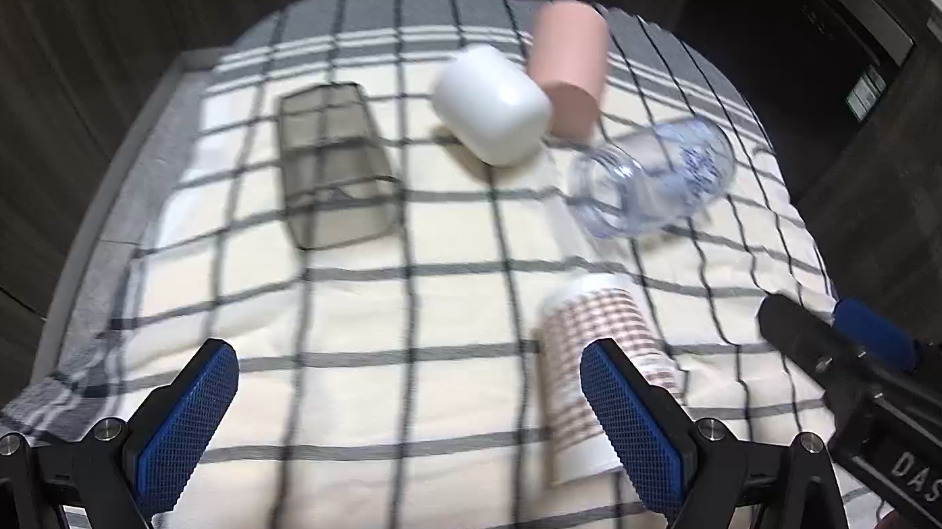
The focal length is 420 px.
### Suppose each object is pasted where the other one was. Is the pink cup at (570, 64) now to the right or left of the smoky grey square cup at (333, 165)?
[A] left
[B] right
A

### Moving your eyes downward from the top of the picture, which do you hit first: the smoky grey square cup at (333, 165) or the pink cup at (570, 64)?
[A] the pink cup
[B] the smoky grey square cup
A

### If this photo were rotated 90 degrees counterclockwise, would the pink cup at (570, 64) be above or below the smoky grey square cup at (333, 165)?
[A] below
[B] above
B

